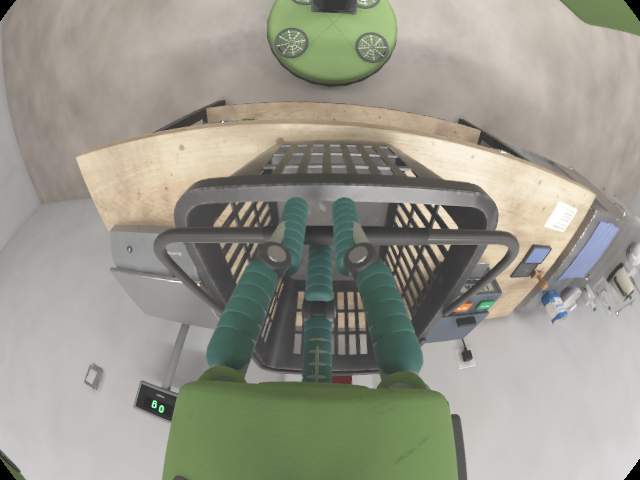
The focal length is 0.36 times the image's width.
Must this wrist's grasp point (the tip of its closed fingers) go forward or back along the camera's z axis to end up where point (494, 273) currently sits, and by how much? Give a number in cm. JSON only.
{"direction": "forward", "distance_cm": 3.7}

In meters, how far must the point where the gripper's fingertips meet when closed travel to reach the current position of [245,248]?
0.215

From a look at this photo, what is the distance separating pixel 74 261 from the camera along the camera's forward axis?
86.9cm

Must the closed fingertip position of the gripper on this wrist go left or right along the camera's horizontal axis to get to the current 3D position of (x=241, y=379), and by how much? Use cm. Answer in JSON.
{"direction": "left", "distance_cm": 2.1}

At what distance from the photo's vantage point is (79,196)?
1404 mm

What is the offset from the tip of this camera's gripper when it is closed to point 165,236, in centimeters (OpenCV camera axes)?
(-10.2, 0.3, 0.1)

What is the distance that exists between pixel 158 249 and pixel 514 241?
0.258 metres

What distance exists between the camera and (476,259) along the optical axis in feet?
0.667

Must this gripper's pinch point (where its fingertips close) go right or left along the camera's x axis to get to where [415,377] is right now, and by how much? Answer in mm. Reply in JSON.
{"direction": "right", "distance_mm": 24}

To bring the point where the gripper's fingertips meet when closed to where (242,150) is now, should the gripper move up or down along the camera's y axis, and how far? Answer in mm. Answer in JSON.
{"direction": "up", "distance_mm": 148}

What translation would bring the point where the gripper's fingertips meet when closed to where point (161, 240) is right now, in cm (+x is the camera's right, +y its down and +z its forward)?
(-10.8, 0.6, 0.4)

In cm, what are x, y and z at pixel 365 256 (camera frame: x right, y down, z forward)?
(1.7, 0.6, 8.6)

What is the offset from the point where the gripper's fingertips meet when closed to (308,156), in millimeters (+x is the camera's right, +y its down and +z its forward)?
(-14, -93, 134)

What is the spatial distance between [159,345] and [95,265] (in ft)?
2.475

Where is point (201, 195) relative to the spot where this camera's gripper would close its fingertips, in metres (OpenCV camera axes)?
(-0.092, -0.029, 0.033)

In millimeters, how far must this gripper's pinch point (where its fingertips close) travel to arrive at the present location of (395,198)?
68

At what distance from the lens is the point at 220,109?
0.869m

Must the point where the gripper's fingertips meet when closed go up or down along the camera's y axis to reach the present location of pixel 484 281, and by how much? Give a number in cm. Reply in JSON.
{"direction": "down", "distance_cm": 4.5}

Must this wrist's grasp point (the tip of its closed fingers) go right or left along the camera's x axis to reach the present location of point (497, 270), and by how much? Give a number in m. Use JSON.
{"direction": "right", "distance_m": 0.156}
